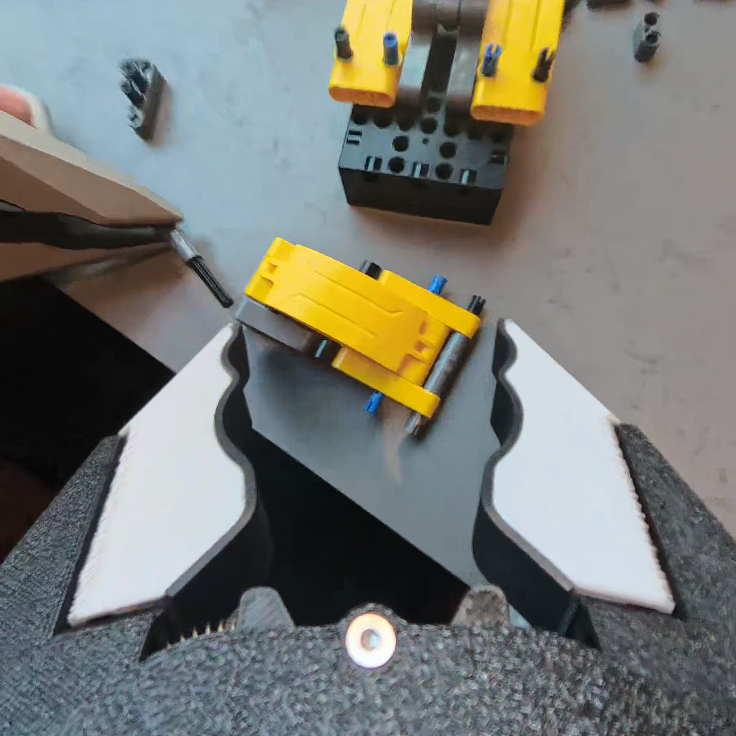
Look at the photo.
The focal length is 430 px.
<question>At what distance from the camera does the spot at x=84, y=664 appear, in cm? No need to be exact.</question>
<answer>5</answer>
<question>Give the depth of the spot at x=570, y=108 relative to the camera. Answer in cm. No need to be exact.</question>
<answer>17</answer>
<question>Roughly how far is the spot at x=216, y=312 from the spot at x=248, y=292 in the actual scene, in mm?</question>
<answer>24</answer>
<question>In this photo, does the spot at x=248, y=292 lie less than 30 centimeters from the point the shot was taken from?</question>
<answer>Yes.</answer>
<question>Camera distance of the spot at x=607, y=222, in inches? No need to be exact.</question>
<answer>6</answer>
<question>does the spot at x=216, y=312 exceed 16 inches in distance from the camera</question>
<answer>No.</answer>
